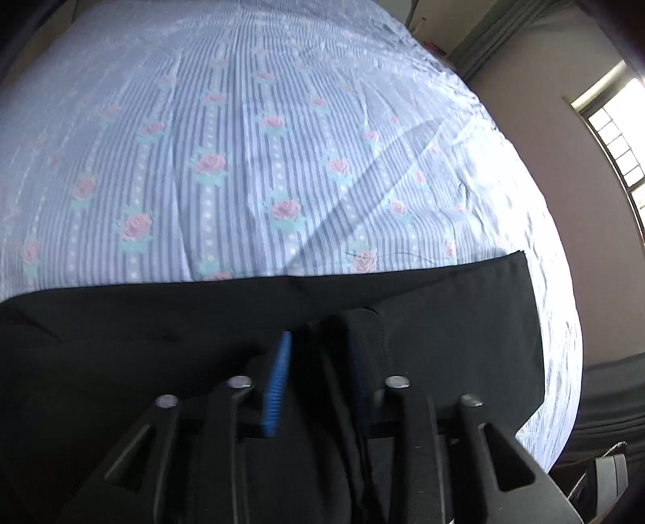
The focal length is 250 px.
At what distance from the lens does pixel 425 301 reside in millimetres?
141

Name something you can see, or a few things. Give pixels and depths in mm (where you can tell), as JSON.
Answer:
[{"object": "bright window", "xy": [613, 141]}, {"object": "bed sheet", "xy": [262, 141], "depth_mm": 174}]

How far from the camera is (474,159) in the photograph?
1.045 feet

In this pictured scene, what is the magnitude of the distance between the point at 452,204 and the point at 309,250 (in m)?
0.188

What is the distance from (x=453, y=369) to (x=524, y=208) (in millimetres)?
428

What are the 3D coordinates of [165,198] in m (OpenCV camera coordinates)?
(-0.100, -0.047, 0.134)

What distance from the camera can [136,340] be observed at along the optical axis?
0.280ft

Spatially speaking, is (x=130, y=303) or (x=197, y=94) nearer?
(x=130, y=303)

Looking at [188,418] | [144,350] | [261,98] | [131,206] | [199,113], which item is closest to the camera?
[188,418]

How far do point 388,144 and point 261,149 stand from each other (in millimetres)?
139

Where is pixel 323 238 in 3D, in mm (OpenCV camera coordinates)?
(2, -22, 165)

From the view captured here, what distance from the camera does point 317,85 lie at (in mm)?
229

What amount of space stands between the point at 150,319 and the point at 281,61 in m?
0.319

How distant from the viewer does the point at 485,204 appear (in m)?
0.278

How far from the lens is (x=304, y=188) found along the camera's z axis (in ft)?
0.570

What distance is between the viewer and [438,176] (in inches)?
9.90

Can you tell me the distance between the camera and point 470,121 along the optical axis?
1.324 ft

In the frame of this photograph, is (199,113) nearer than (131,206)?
No
